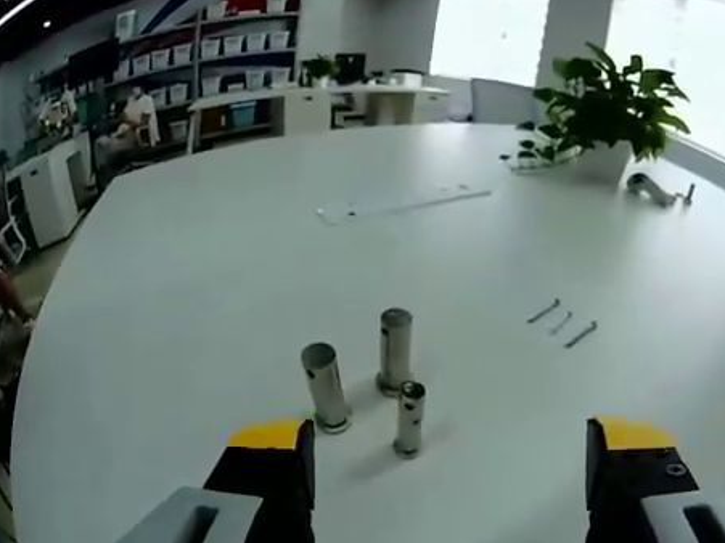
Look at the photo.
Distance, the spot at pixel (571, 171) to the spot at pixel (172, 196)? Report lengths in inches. I get 36.1 in.
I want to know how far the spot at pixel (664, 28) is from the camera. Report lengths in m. The camera is 1.159 m from the spot at pixel (664, 28).
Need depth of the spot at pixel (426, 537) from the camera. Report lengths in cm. Looks like 14.3 cm.
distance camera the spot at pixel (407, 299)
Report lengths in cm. Roughly 31.6 cm.
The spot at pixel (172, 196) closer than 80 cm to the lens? Yes
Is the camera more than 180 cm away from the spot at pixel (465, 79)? Yes
